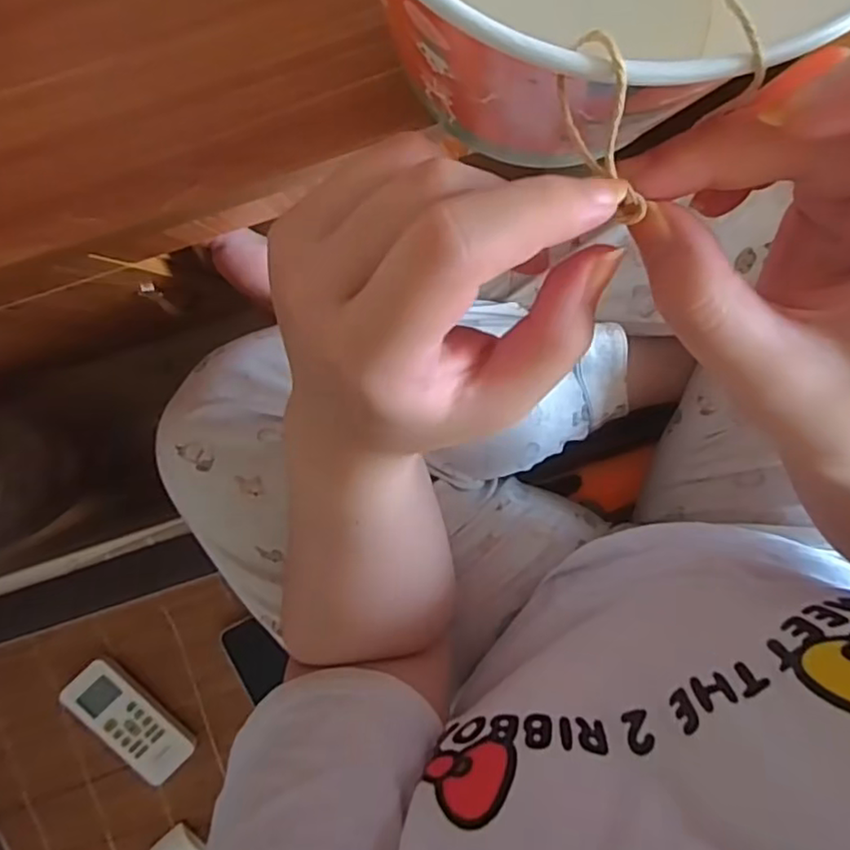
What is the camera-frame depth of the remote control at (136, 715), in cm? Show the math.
Edge pixels: (77, 674), (180, 768)
Actual size across the line of sight ≈ 13.3 cm
Size in pixels = √((180 - 77)² + (768 - 674)²) = 139 px
Focal length ≈ 640 px
Depth = focal length × actual size / size in pixels = 640 × 13.3 / 139 = 61.2 cm
